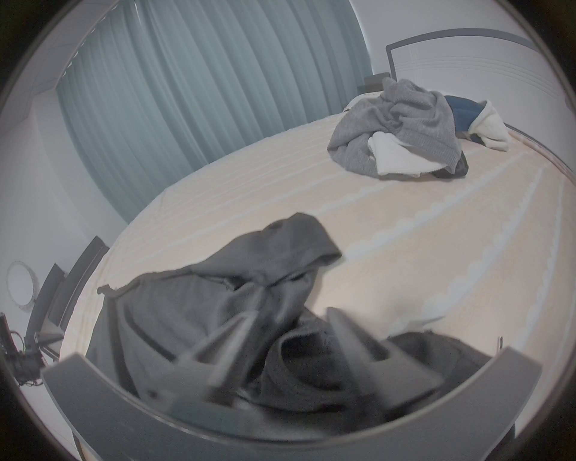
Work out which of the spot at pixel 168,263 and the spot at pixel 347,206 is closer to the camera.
the spot at pixel 347,206

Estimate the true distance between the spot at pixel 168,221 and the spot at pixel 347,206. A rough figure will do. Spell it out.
four hundred eighty-three millimetres

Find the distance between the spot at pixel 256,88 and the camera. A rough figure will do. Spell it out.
nine hundred fifty-one millimetres

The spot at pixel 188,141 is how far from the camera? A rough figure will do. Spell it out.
one thousand one hundred forty-five millimetres

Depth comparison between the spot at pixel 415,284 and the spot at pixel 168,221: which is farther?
the spot at pixel 168,221

